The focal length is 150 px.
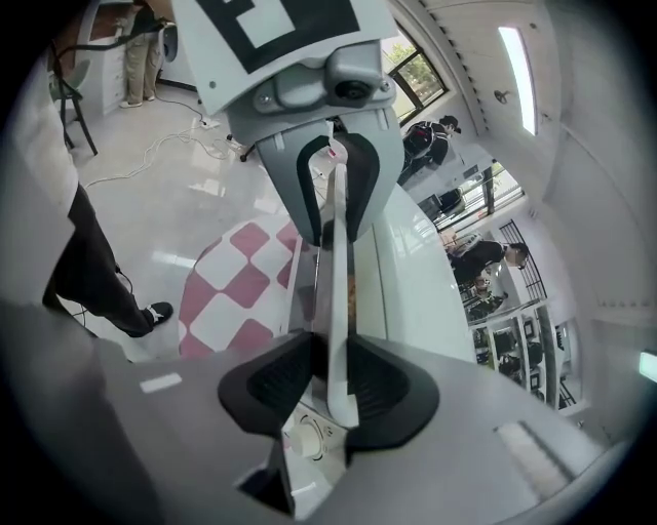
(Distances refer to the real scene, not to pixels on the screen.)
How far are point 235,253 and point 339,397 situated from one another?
1.007 ft

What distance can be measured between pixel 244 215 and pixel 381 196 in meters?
1.29

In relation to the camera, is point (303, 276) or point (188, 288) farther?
point (303, 276)

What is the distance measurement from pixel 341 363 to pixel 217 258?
0.29m

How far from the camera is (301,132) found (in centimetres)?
7.9

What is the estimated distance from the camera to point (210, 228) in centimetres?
91.6

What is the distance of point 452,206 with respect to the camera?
342.6 cm

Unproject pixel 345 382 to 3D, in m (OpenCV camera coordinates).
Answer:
(0.009, 0.083, 0.085)

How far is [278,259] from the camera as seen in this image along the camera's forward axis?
1.135 ft

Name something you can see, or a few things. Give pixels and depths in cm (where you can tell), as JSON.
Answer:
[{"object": "door handle", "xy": [336, 276], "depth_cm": 11.6}, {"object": "dial", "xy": [305, 438]}]

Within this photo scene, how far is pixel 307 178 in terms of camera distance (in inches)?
4.21

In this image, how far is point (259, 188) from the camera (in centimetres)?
133.2

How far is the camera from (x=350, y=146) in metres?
0.11

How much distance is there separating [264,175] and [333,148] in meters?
1.52

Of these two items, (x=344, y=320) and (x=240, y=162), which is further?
(x=240, y=162)

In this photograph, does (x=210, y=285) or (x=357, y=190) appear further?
(x=210, y=285)

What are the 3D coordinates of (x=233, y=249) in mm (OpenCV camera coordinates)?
(-203, -15, 290)

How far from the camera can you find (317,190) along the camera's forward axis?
73.97 inches
